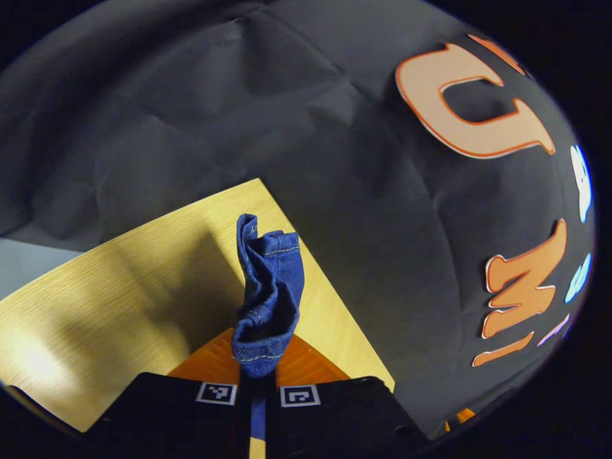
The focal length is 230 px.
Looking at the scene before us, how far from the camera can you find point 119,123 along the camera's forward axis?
0.325 meters

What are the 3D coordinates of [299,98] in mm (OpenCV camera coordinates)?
(2, -307, 385)

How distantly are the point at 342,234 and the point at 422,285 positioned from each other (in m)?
0.272

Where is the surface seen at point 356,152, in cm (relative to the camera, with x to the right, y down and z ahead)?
(11.0, -17.9, 42.7)

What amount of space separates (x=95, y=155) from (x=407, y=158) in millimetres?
751

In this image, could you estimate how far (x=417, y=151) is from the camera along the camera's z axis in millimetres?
375

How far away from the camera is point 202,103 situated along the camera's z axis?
0.374m

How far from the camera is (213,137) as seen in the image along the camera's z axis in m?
0.444

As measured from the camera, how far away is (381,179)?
1.422 ft

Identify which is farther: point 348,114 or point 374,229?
point 374,229

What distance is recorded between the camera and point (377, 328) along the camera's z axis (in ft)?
2.155

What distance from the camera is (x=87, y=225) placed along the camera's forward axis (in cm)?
49.0

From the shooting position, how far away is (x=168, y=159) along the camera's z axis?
0.454 m

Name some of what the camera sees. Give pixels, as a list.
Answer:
- jeans [267,290]

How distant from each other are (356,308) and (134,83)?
2.950 ft

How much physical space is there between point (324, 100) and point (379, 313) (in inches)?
25.84

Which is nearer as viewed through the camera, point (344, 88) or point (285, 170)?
point (344, 88)
